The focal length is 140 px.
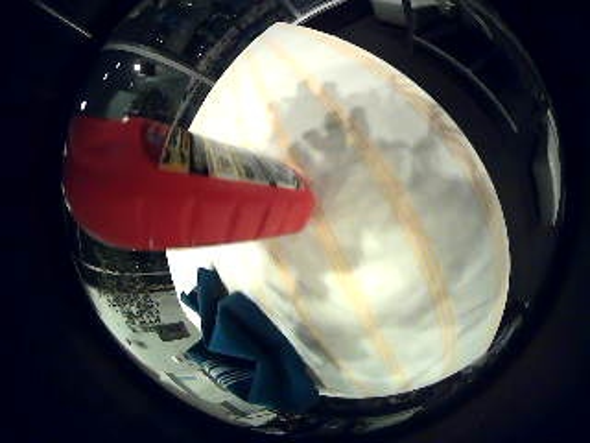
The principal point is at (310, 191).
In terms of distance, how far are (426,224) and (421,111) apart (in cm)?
9.3

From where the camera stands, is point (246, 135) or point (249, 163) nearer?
point (249, 163)

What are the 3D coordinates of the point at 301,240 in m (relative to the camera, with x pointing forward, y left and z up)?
(0.129, 0.011, -0.054)

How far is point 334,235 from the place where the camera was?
115mm

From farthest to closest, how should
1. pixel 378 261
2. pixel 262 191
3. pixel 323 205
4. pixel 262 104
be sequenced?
pixel 262 104 > pixel 323 205 > pixel 378 261 > pixel 262 191

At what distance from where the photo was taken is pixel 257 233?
7.2 centimetres

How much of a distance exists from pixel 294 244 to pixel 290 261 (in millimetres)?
20

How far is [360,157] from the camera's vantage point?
11.3cm

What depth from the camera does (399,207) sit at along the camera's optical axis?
0.094 meters

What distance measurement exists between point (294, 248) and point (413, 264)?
10.8cm

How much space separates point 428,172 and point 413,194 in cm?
2.1

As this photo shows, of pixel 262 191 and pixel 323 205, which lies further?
pixel 323 205

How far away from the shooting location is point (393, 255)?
0.295 ft

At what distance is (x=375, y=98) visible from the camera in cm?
11.2

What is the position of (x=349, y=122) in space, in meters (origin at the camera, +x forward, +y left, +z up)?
(0.122, -0.034, 0.059)

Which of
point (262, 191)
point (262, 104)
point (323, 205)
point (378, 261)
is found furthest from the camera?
point (262, 104)

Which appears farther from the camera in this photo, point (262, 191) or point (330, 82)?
point (330, 82)

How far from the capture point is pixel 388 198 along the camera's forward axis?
0.099m

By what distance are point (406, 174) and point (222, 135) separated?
31.4 centimetres

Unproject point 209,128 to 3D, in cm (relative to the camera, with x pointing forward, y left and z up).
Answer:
(30.0, 27.9, 15.3)

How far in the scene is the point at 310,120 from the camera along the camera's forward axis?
14.3 centimetres

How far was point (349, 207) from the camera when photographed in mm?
112
